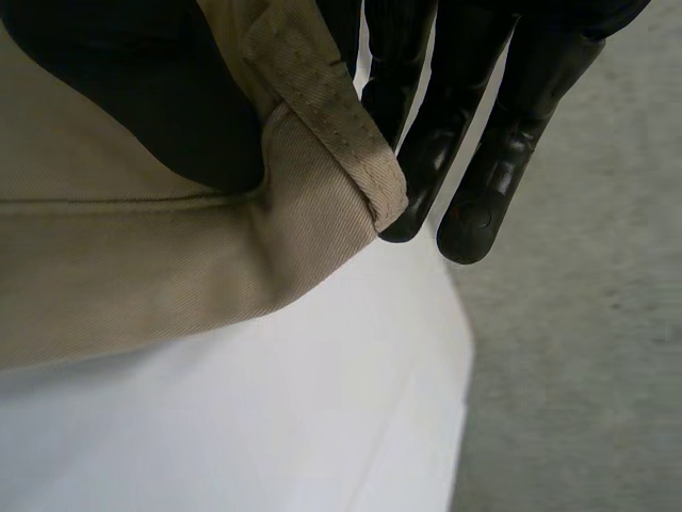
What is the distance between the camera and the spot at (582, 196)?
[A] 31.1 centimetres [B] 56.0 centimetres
[B] 56.0 centimetres
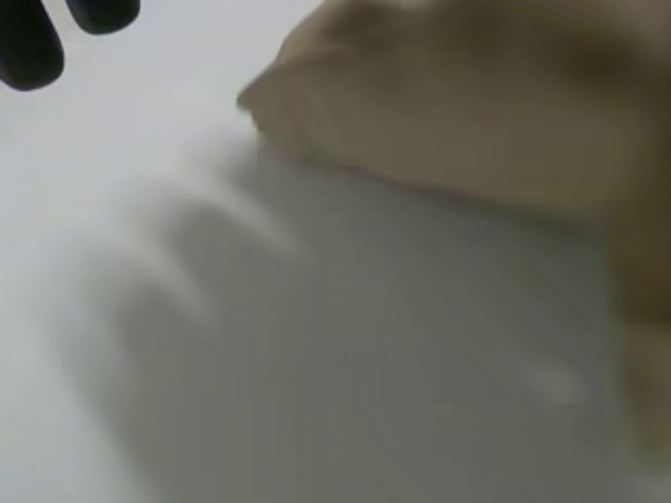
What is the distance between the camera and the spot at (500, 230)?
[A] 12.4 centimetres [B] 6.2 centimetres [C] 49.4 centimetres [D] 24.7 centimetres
[D] 24.7 centimetres
